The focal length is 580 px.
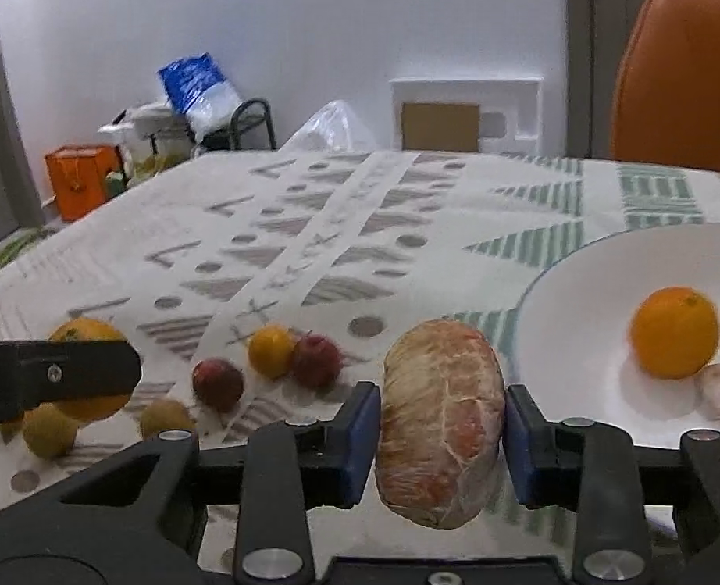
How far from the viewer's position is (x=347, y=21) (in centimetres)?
170.3

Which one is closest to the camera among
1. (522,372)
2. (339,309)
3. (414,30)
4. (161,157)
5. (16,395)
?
(16,395)

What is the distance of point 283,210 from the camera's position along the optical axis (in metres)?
0.46

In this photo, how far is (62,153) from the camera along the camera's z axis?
7.760 ft

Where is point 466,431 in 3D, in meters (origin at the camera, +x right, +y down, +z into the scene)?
(0.023, 0.030, 0.123)

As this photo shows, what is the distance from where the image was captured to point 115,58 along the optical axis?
2.15 metres

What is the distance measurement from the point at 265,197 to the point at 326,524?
1.096 ft

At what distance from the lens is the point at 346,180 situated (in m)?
0.49

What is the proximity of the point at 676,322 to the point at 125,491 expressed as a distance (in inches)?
8.59

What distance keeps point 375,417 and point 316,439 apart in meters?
0.03

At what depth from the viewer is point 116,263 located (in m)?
0.42

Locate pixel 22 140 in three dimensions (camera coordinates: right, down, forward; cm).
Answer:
(-167.0, -69.1, 242.6)

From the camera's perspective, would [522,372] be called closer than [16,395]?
No

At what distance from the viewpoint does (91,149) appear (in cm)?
232.9

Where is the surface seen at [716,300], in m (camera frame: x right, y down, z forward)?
(0.180, 0.006, 0.257)

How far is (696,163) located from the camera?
0.59 m

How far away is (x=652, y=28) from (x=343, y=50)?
4.385ft

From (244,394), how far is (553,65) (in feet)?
5.09

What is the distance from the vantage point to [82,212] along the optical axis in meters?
2.47

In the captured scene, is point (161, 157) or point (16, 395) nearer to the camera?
point (16, 395)

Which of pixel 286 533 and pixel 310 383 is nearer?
pixel 286 533

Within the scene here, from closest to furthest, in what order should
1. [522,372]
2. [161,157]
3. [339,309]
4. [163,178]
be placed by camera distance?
[522,372], [339,309], [163,178], [161,157]

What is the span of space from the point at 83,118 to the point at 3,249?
74.2cm
